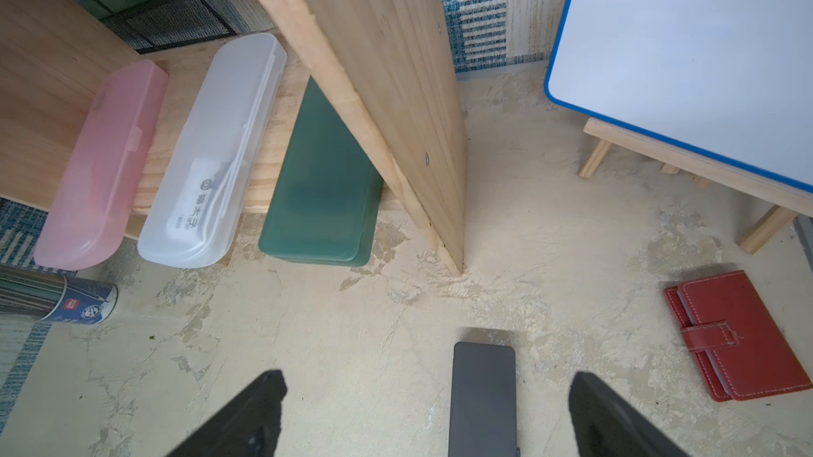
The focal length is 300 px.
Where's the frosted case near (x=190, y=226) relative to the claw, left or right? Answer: left
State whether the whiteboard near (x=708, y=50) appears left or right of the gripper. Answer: right
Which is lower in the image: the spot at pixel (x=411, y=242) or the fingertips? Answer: the fingertips
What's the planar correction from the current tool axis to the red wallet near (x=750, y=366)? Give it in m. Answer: right: 0.304 meters, down: 0.155 meters
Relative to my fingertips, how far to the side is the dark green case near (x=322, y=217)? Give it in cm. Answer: left: 7.1 centimeters
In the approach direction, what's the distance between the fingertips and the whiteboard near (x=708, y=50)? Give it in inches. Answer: about 9.1 inches
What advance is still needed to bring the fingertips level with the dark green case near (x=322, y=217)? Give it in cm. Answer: about 11.9 centimeters
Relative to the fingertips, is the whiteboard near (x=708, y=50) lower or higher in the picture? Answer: higher
